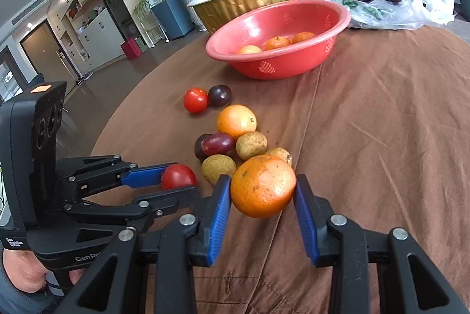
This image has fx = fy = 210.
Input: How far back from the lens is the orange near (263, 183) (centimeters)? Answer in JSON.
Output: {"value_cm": 10.4}
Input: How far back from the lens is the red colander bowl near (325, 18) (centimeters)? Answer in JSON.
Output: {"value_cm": 27.6}
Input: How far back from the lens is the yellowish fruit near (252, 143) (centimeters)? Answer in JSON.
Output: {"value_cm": 17.3}
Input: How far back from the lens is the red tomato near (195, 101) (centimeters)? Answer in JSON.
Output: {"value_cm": 24.4}
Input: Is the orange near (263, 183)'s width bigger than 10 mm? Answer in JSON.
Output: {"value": true}
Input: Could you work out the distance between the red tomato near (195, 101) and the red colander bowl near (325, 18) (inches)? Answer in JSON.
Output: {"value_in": 8.7}
